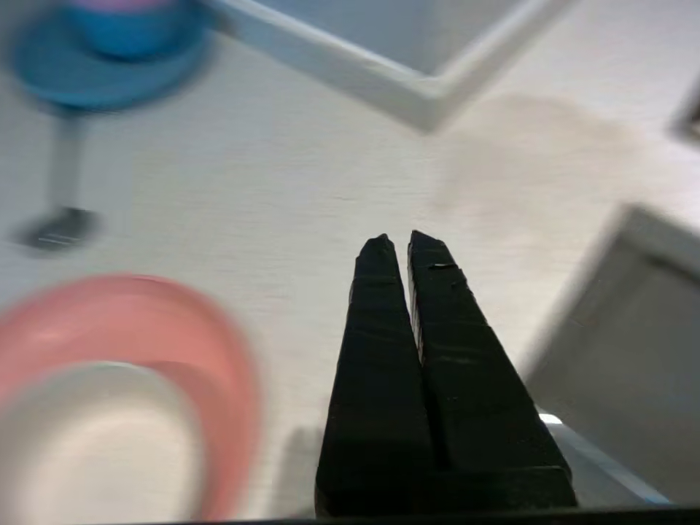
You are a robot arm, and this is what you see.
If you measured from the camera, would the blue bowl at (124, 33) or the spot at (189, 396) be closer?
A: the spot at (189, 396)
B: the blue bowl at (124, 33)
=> A
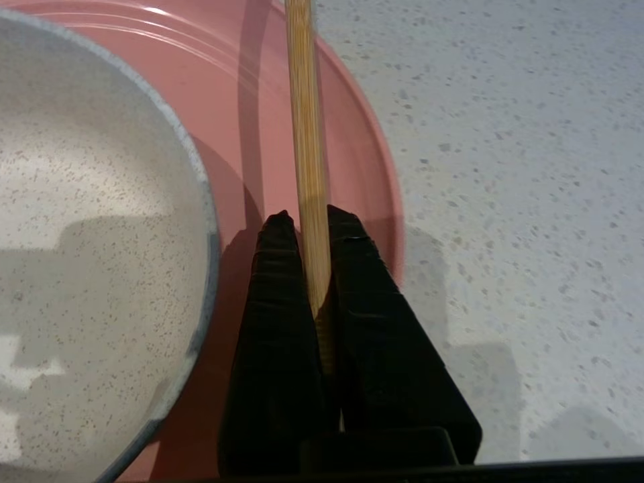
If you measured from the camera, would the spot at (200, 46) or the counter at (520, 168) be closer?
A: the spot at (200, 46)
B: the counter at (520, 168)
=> A
